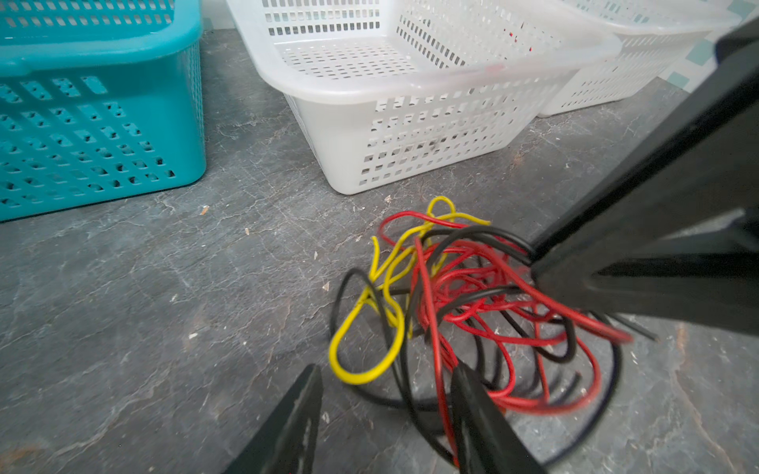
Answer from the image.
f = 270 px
### To aim at the teal basket at (101, 102), where should the TCP go, across and up or down, in centimeters?
left: 14.3 centimeters; up: 8.0 centimeters

### What is the depth value of the teal basket at (101, 102), in centimeters?
13.5 centimeters

